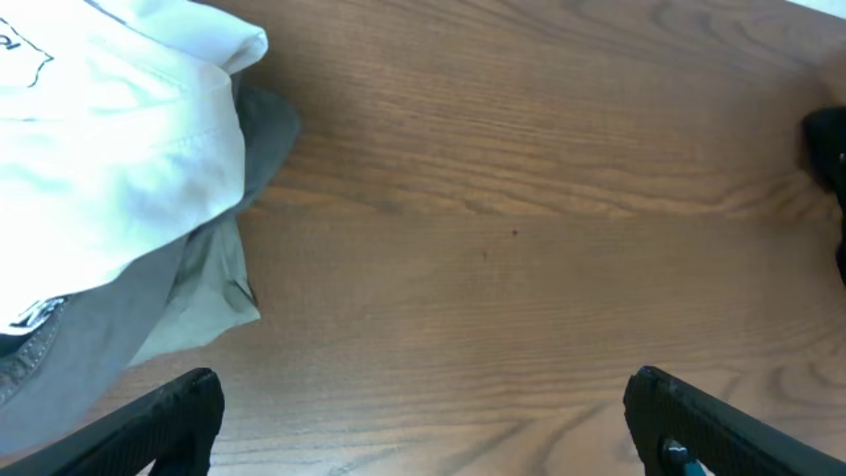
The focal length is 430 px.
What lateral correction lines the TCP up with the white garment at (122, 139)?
Approximately 12.7 centimeters to the left.
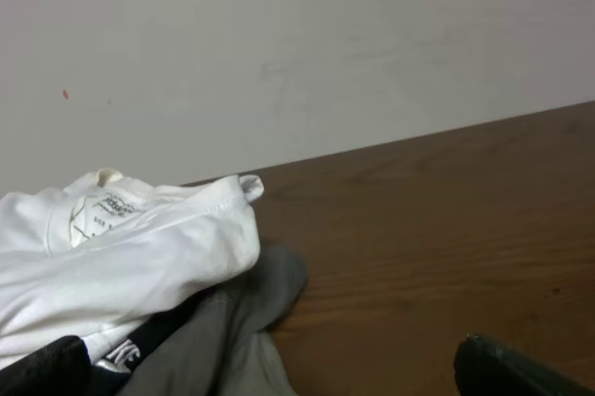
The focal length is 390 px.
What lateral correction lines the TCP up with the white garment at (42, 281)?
Approximately 12.3 centimeters to the left.
